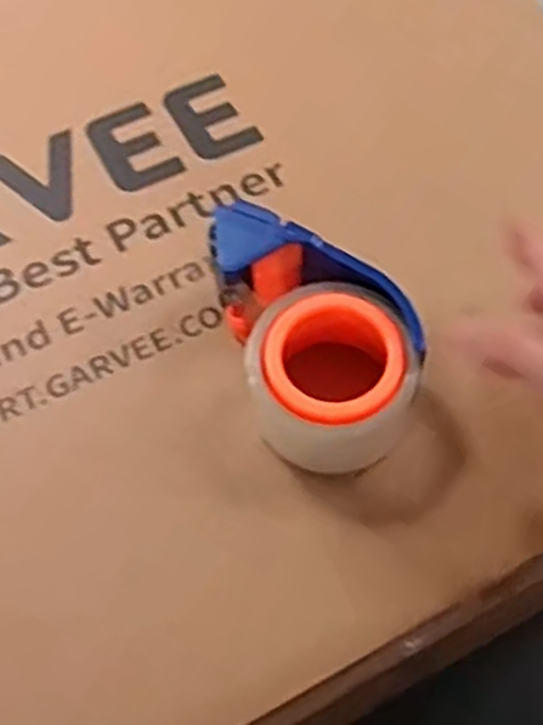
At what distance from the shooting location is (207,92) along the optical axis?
0.632 meters

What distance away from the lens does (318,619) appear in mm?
453

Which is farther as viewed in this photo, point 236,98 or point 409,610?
point 236,98

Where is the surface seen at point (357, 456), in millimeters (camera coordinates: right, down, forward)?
(48, 51, 494)

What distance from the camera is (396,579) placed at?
0.461 metres

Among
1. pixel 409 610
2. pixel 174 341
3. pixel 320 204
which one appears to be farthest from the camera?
pixel 320 204

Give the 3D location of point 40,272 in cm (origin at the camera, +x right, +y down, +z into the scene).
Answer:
(-14.4, -5.6, 55.9)

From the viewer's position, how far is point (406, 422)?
1.659 ft

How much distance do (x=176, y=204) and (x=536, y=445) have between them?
0.893ft

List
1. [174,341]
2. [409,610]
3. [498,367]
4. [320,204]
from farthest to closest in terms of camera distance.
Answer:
1. [320,204]
2. [174,341]
3. [409,610]
4. [498,367]

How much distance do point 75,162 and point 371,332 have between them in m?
0.259

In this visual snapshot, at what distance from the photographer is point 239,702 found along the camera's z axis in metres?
0.440

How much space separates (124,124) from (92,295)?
140mm

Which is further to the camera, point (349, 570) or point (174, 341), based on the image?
point (174, 341)

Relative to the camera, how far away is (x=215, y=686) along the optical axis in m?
0.445

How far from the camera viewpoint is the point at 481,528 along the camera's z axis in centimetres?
47.2

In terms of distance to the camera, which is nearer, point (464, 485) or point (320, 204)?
point (464, 485)

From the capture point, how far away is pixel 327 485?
1.612 ft

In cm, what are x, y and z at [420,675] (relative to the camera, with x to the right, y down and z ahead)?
(9.8, 20.5, 58.9)

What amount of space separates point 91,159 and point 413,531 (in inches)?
12.80

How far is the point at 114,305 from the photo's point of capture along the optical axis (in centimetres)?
54.5

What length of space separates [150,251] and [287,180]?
0.106 metres
